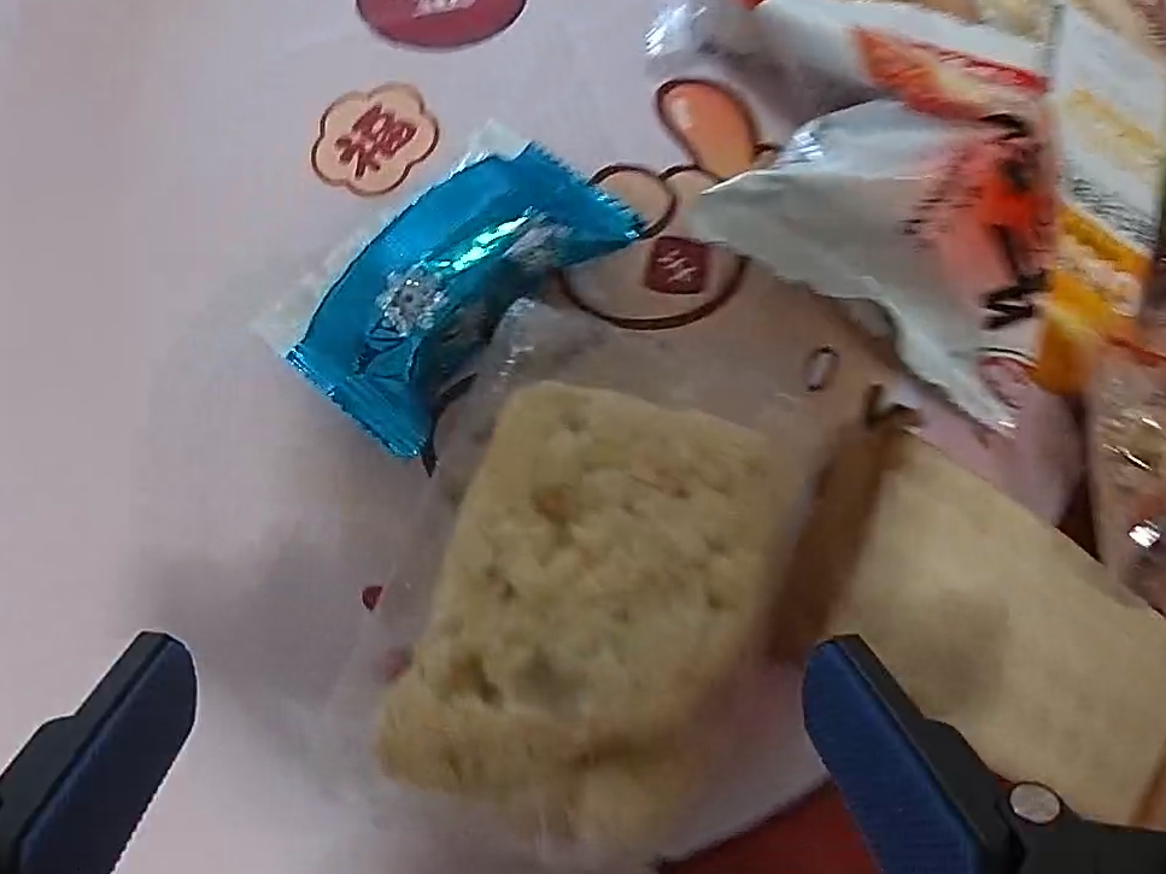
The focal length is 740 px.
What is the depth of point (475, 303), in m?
0.154
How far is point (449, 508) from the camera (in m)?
0.156
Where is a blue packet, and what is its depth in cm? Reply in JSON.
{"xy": [391, 321], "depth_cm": 14.8}
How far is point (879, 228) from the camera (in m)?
0.120
